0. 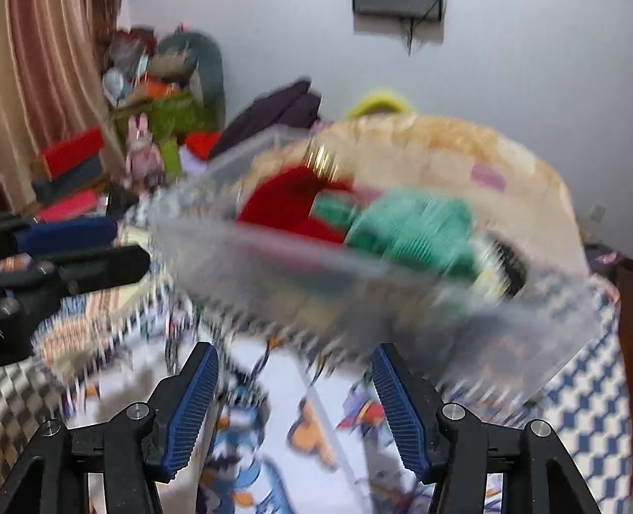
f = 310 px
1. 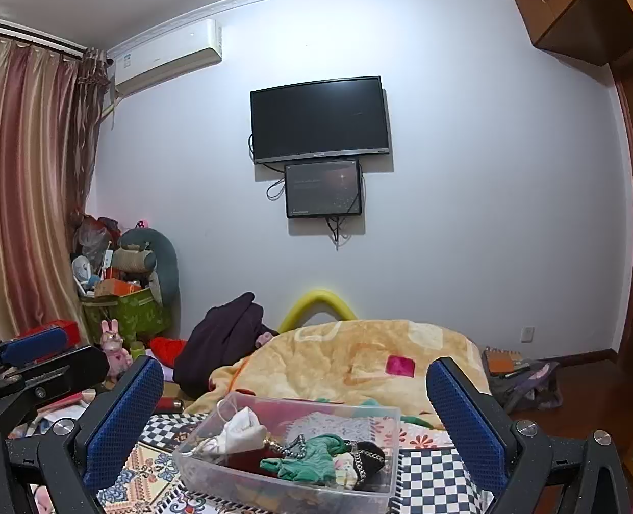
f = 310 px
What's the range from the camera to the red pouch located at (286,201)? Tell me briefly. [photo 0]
Roughly 18.4 centimeters.
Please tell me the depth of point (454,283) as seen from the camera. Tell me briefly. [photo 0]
It's 11.8 centimeters away.
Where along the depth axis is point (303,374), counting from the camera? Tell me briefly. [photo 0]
I'd say 16.9 centimeters.
